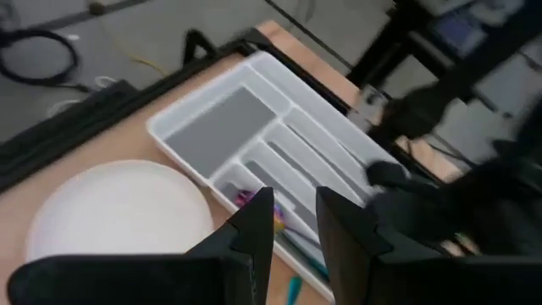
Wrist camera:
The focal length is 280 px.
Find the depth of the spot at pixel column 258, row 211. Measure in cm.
8.2 centimeters
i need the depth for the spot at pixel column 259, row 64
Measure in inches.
21.8 inches
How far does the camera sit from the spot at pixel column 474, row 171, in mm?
255 millimeters
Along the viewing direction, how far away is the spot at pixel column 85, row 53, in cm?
151.6 centimeters
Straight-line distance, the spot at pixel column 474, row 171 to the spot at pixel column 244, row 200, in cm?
28.2 centimeters
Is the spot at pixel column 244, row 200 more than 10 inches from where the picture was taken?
Yes
